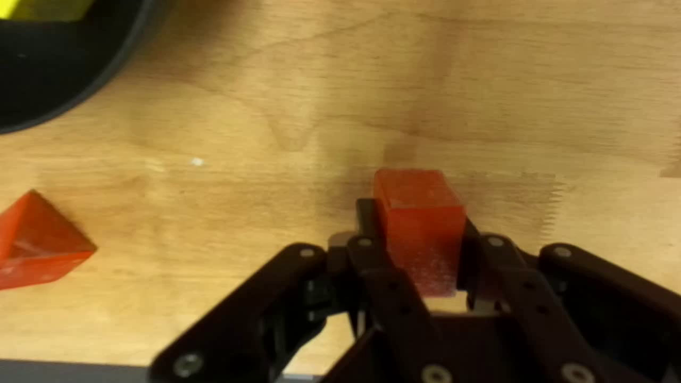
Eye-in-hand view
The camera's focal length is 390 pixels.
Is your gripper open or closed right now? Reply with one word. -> Closed
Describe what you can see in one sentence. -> My black gripper is holding a red block above a wooden surface, with a red pointed block on the left and part of a black bowl with something yellow in it at the upper left.
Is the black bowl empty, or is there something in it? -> Something yellow in it
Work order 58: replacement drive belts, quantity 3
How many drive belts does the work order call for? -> The work order calls for 3 drive belts.
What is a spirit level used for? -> A spirit level is used to check whether a surface is perfectly horizontal or vertical.
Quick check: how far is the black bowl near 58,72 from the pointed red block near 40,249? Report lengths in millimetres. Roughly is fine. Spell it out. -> Ninety-four millimetres
